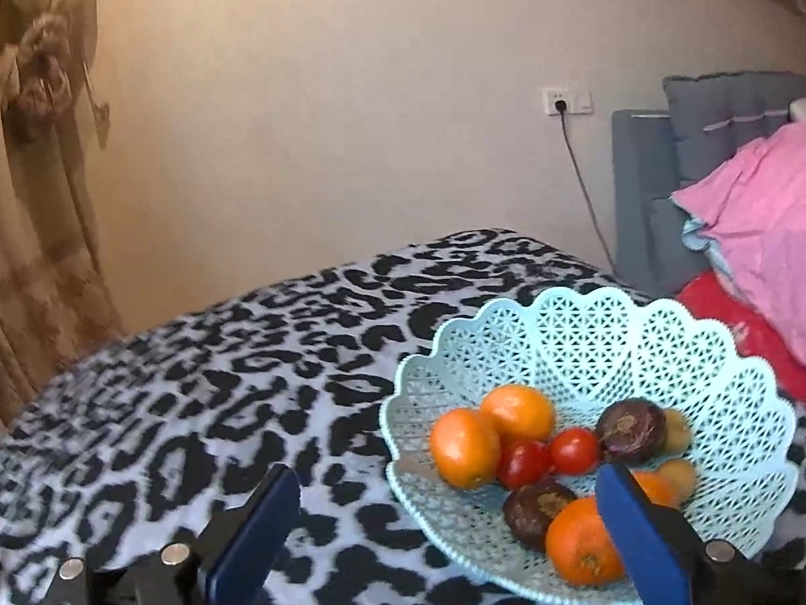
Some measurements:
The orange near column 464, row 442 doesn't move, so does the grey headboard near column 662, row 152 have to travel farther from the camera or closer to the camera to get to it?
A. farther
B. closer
B
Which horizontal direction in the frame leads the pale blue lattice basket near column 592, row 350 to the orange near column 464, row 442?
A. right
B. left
B
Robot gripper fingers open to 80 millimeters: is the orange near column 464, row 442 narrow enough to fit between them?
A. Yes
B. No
A
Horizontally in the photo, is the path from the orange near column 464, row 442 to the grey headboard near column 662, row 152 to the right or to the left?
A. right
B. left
A
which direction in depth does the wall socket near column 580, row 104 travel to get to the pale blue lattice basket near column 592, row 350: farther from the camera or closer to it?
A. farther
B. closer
B
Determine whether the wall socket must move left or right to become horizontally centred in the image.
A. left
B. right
A
